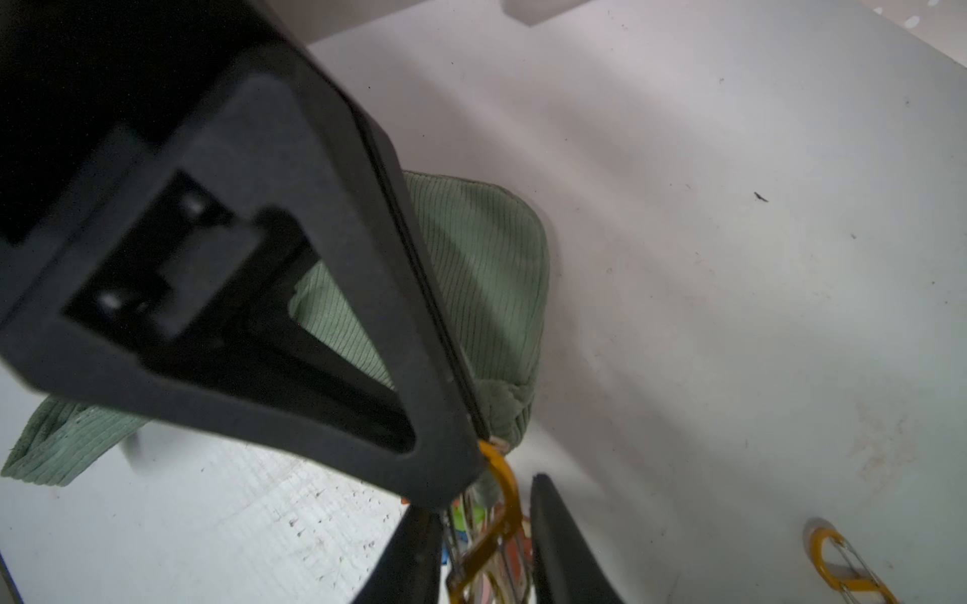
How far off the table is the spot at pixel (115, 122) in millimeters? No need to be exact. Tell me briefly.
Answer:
Its height is 165 millimetres.
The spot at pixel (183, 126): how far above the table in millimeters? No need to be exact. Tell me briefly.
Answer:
Its height is 163 millimetres.
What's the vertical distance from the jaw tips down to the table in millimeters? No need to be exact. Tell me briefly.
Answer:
The tips are 98 millimetres up.
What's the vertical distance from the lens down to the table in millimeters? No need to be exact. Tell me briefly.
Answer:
It's 204 millimetres up.
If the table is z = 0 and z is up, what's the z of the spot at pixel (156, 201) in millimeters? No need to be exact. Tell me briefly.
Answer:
It's 158 millimetres up.
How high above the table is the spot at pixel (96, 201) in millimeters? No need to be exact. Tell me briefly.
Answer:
Its height is 158 millimetres.
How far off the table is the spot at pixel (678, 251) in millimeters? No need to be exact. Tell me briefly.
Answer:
Its height is 0 millimetres.
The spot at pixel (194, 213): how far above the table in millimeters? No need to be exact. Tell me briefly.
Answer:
It's 155 millimetres up.
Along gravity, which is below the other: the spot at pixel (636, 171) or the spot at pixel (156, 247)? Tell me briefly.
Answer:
It's the spot at pixel (636, 171).
